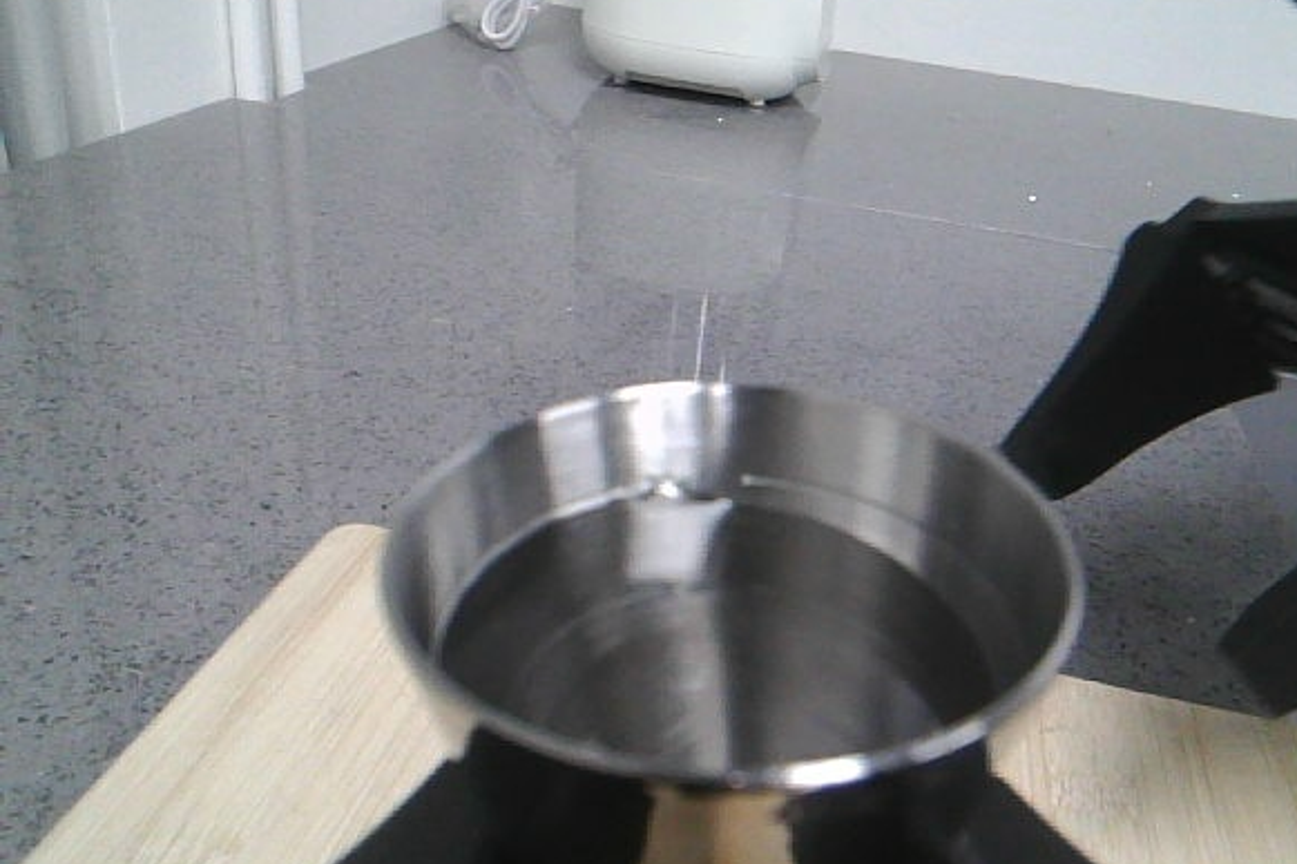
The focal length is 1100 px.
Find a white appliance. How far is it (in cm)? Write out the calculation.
Location: (702, 10)
Edges: (583, 17), (831, 17)
Size in pixels = 831 − 583 = 248 px
Actual size ≈ 20.8 cm
Distance = focal length × actual size ÷ size in pixels = 1100 × 20.8 ÷ 248 = 92.3 cm
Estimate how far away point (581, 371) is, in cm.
45.8
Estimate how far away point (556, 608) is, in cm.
10.8
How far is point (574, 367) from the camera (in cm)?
46.2
